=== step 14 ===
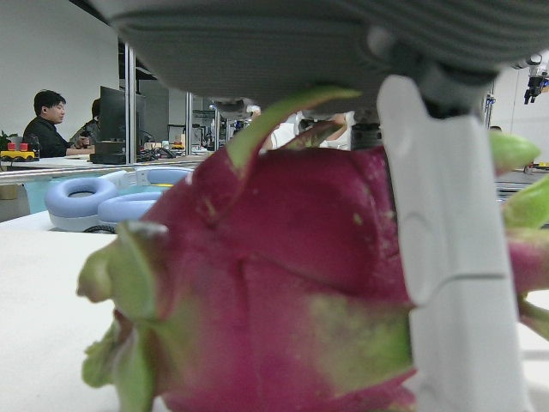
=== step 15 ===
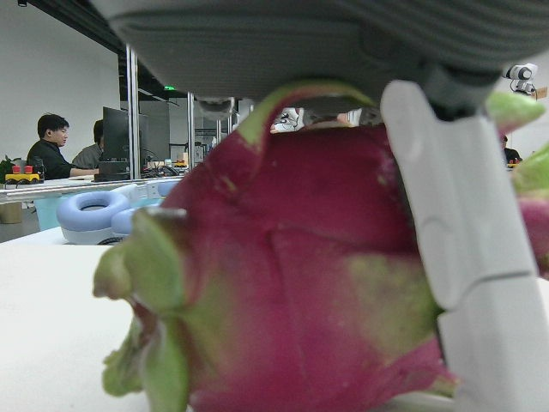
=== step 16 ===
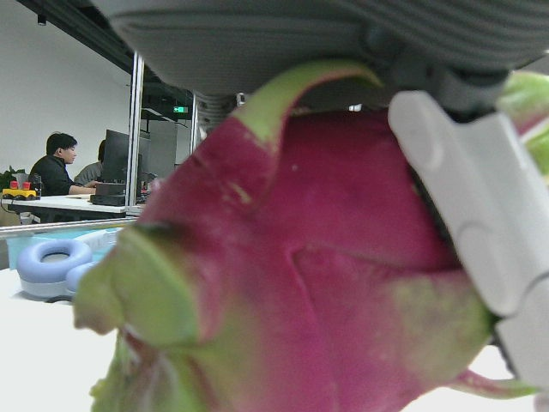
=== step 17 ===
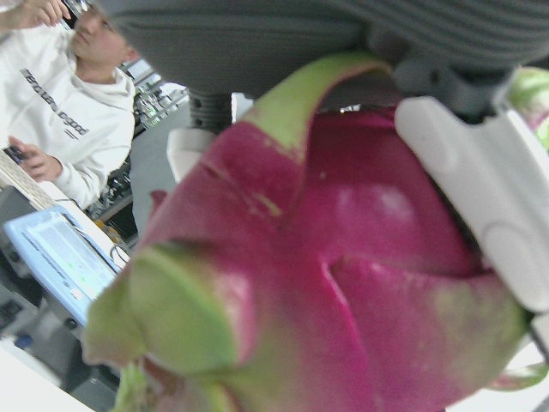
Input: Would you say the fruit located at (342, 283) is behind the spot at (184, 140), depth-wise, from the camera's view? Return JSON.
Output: {"value": false}
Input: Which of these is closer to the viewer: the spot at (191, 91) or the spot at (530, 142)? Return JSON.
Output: {"value": "spot at (530, 142)"}
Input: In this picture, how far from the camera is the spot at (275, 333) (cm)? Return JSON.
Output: {"value_cm": 7.5}
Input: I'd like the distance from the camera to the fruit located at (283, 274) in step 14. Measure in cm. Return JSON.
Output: {"value_cm": 9.1}
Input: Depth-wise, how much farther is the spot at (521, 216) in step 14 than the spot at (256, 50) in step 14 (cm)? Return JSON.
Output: {"value_cm": 5.6}
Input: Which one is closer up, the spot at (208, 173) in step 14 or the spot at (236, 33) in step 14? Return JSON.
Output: {"value": "spot at (236, 33) in step 14"}
